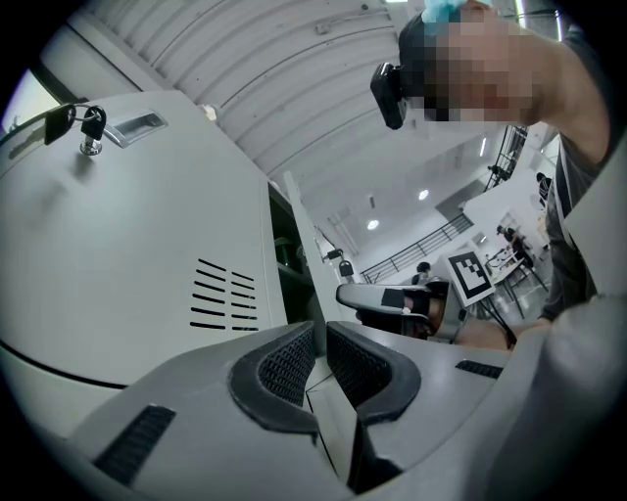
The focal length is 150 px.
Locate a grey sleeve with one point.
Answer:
[575, 186]

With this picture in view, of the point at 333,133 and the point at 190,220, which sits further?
the point at 333,133

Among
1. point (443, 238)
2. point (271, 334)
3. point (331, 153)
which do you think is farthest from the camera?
point (443, 238)

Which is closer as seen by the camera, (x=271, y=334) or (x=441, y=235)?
(x=271, y=334)

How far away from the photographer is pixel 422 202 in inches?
192.50

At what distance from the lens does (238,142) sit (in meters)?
1.021

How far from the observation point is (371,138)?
1.285m

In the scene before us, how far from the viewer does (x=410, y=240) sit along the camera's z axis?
559.2cm

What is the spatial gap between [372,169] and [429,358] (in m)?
1.944

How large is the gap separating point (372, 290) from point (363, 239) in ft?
20.411

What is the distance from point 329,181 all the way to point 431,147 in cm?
141.8

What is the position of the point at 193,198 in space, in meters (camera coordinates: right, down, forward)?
(-0.135, -0.056, 0.128)

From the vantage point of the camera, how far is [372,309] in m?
0.150

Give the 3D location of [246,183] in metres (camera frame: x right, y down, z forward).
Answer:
(-0.138, -0.129, 0.258)

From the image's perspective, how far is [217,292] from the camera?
4.38 inches

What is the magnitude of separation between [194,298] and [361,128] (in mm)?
1734

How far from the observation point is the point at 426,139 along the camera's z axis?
1.213m

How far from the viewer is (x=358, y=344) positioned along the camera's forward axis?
7.3 centimetres
